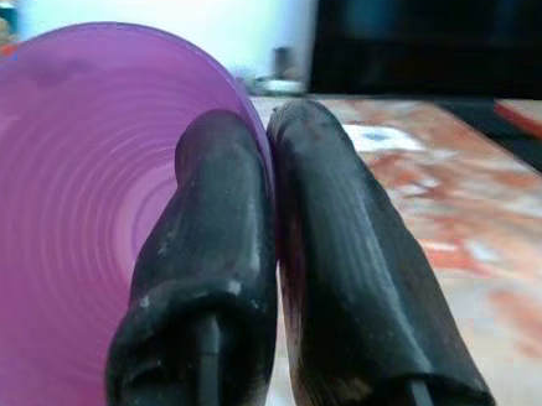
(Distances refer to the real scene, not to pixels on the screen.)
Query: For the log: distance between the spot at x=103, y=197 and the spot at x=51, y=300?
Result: About 32 millimeters
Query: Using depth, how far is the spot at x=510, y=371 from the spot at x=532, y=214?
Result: About 263 millimeters
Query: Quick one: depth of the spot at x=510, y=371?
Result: About 315 millimeters
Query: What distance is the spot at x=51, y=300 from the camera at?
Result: About 115 millimeters
